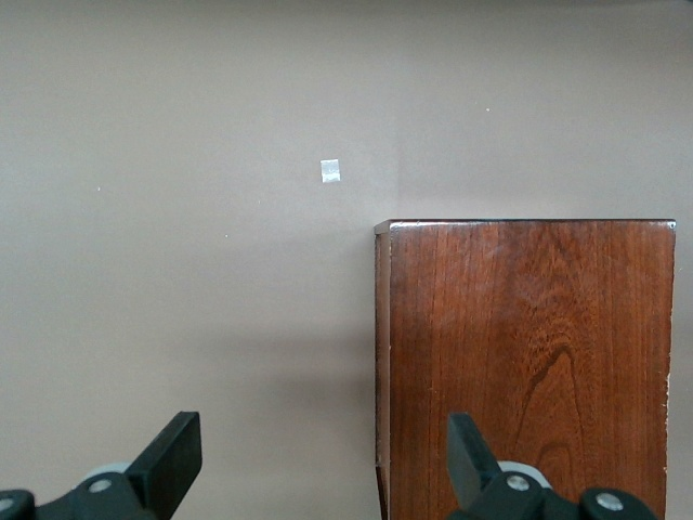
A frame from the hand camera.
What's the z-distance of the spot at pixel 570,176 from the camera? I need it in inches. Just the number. 22.7
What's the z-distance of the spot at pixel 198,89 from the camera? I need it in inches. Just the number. 22.0
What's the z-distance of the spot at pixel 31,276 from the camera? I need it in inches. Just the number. 22.5
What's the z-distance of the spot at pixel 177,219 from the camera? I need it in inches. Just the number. 22.4
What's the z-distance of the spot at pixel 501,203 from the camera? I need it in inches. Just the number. 22.7
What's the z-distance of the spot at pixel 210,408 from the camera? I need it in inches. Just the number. 23.0
